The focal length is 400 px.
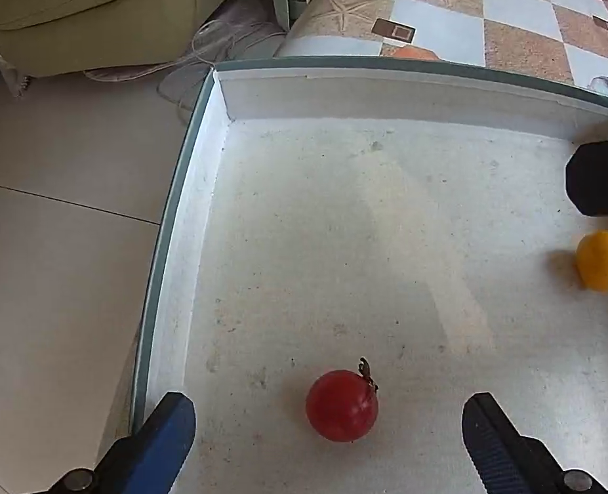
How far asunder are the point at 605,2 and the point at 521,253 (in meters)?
0.33

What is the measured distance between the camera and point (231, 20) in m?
1.12

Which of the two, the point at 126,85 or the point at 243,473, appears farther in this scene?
the point at 126,85

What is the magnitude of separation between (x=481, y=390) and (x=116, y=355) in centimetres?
80.0

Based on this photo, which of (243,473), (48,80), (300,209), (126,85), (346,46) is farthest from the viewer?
(48,80)

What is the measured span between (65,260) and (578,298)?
1.02 m

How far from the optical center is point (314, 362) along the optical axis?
14.0cm

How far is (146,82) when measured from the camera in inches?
44.27

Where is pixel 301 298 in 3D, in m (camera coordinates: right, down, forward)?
(-0.001, 0.019, 0.152)

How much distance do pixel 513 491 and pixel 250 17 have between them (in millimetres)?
1360

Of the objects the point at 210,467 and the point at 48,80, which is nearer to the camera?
the point at 210,467

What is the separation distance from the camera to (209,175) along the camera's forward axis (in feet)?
0.57

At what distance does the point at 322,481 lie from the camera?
12.1 centimetres

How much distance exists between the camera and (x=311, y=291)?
0.15m

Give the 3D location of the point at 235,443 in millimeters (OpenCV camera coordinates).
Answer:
(-25, 69, 131)

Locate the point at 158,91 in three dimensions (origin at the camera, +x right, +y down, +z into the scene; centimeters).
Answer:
(-43.5, -46.9, 109.3)

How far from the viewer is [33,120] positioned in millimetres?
1172

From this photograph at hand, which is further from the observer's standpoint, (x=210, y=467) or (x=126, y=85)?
(x=126, y=85)

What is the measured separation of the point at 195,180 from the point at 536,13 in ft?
0.94

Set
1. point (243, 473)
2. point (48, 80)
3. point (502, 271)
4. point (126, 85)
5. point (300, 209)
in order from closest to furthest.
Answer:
point (243, 473) < point (502, 271) < point (300, 209) < point (126, 85) < point (48, 80)

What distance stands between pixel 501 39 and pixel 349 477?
0.27 meters

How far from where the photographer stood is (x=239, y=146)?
0.19 m

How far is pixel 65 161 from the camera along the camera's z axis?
3.400 feet
